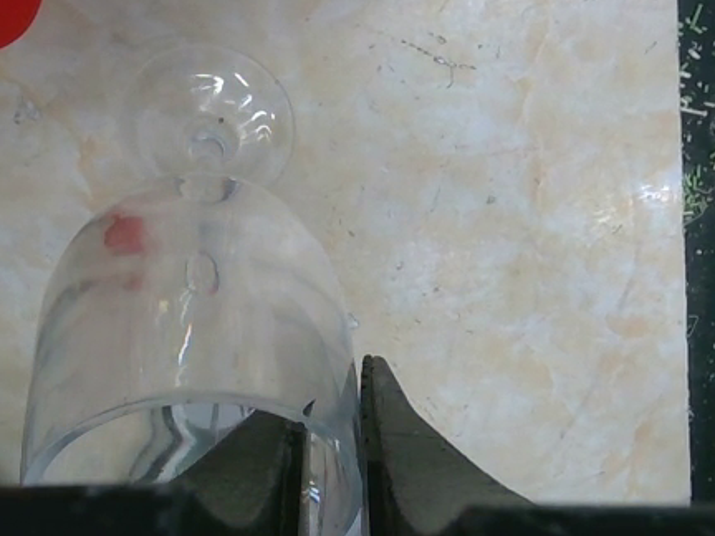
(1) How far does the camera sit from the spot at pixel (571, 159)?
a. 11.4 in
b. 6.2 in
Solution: a.
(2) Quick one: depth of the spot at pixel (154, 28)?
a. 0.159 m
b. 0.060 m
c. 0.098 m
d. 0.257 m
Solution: d.
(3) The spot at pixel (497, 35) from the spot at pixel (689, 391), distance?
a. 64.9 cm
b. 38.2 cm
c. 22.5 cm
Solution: c.
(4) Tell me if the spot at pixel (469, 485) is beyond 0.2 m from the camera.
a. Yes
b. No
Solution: b.
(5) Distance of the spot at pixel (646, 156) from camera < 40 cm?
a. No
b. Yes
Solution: b.
